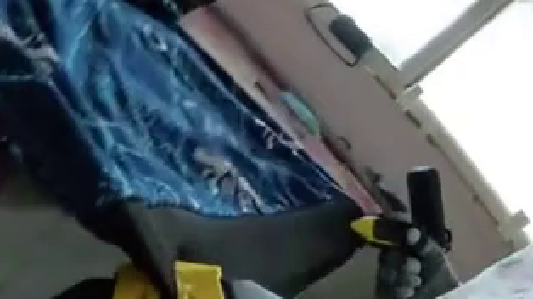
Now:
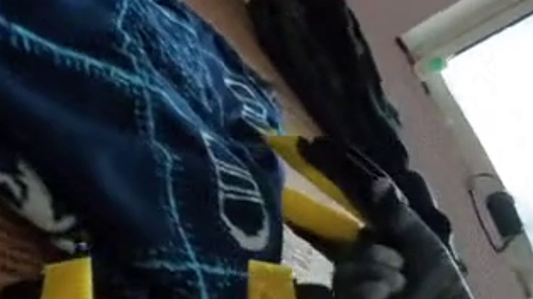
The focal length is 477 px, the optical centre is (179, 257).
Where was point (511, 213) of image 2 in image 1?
[356, 32]
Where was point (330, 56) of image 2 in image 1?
out of view
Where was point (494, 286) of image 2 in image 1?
[357, 97]
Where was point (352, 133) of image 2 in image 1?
out of view
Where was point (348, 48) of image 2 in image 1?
out of view
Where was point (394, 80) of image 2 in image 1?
out of view
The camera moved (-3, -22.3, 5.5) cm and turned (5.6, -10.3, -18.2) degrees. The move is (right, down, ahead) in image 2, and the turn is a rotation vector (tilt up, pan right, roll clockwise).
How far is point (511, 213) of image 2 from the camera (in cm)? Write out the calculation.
Match in image 1: (356, 32)
Lens distortion: too large to triangulate
Estimated depth ≈ 131.4 cm
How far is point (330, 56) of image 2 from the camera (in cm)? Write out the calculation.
Match in image 1: out of view, so can't triangulate
Estimated depth ≈ 72.7 cm
